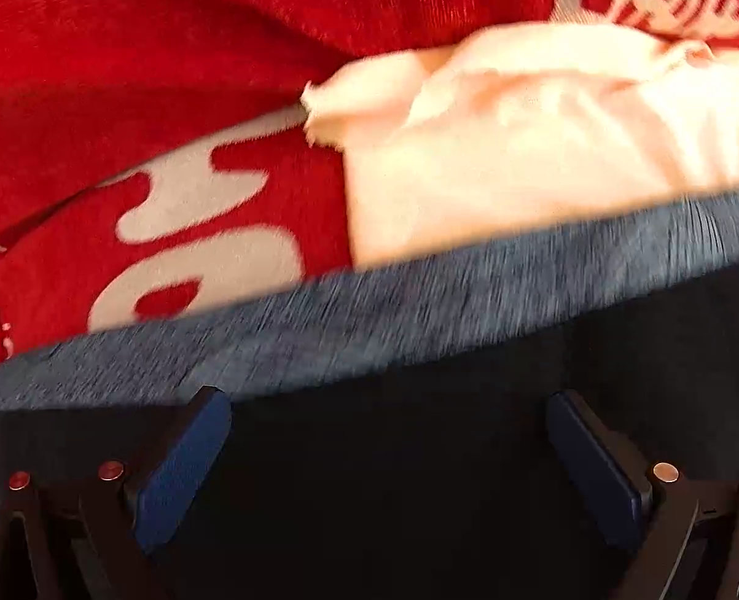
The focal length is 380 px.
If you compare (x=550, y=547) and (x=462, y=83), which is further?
(x=462, y=83)

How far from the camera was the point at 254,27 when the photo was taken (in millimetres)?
134

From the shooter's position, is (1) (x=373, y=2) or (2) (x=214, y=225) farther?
(2) (x=214, y=225)

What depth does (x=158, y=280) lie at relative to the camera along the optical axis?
190 mm

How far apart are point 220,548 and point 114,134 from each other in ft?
0.689

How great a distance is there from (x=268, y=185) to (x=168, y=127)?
0.070 meters

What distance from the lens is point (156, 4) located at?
4.16 inches

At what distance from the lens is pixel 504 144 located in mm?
167

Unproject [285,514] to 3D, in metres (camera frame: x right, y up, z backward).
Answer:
(-0.030, -0.075, -0.115)

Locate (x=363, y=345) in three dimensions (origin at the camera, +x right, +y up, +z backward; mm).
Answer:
(-2, -17, -144)

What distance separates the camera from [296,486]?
11.9 centimetres

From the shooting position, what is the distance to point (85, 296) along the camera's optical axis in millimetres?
201

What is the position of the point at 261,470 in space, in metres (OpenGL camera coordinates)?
(-0.040, -0.063, -0.125)

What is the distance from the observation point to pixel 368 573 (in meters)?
0.101

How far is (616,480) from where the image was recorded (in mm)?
64

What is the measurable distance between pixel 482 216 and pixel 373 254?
5.2 centimetres

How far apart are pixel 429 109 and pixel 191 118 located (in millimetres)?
128

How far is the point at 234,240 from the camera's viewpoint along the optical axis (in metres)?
0.186

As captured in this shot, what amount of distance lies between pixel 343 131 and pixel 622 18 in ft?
0.624

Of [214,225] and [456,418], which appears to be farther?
[214,225]

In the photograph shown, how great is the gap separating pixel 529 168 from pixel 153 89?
0.192m

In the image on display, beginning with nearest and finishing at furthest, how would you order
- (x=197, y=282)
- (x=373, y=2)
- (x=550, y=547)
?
(x=550, y=547)
(x=373, y=2)
(x=197, y=282)

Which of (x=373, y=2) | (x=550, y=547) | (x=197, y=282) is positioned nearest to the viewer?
(x=550, y=547)
